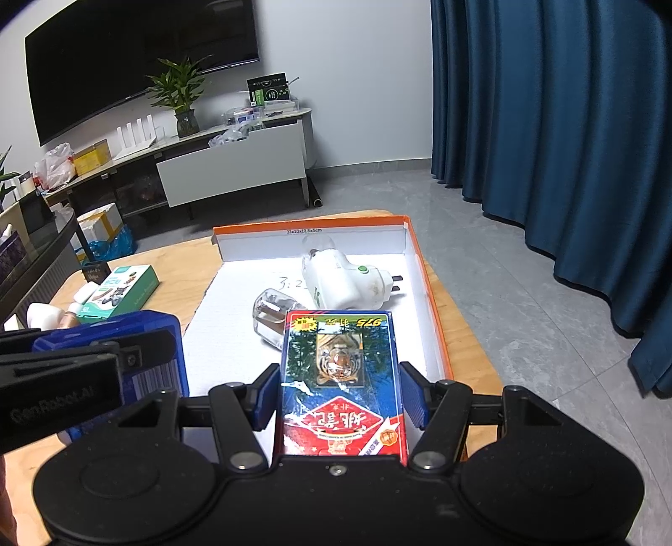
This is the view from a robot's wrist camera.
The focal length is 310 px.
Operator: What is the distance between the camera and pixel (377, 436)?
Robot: 0.117 m.
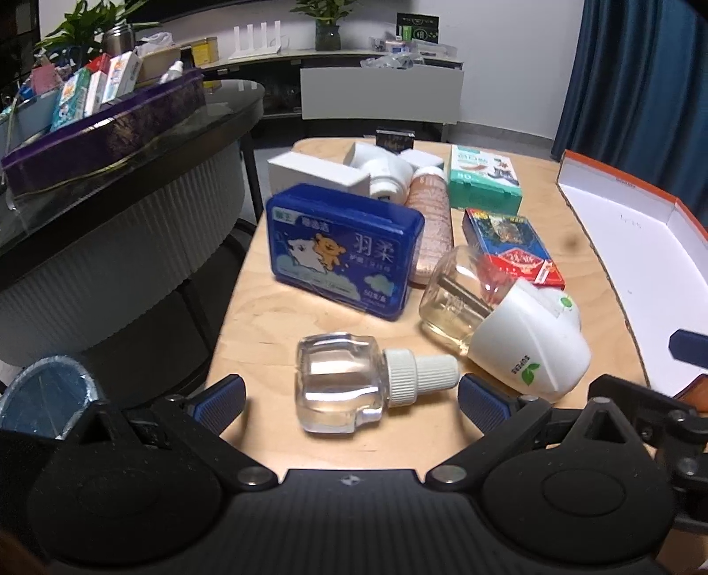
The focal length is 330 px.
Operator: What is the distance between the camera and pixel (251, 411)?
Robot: 0.156 m.
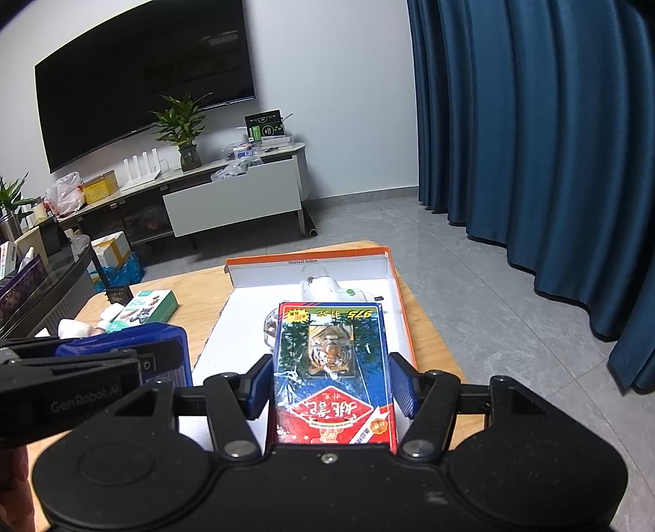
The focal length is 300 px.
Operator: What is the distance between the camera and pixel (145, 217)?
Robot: 1.344 m.
